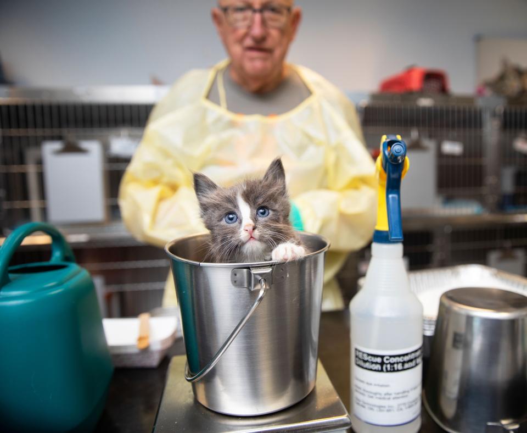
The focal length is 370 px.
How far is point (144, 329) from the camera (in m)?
0.68
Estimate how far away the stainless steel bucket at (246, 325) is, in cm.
40.4
